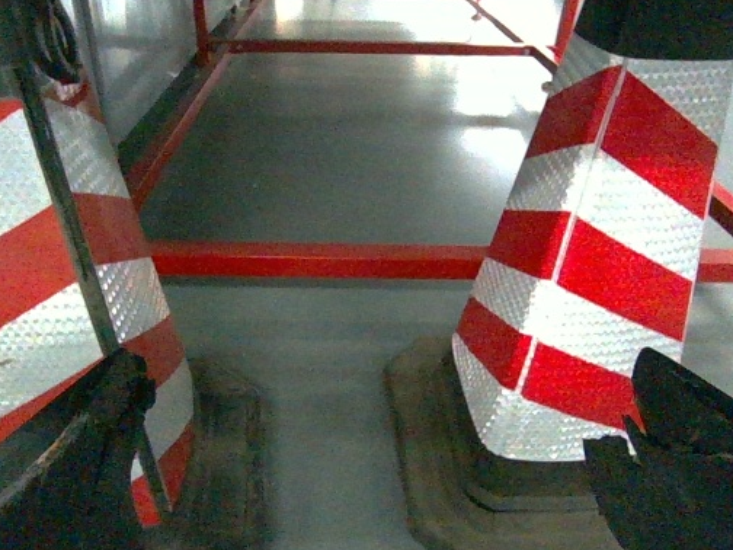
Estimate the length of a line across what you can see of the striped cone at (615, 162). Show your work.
Physical size ≈ 16.1 cm
Opposite edges: (535, 131), (708, 199)
Apparent size = √((708 − 535)² + (199 − 131)²) = 186 px
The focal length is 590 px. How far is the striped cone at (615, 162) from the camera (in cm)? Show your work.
Depth = focal length × physical size / apparent size = 590 × 16.1 / 186 = 51.1 cm
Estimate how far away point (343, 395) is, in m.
0.822
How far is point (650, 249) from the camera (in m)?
0.527
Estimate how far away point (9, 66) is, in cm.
36.3
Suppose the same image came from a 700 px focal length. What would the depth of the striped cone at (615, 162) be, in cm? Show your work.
Depth = focal length × physical size / apparent size = 700 × 16.1 / 186 = 60.6 cm
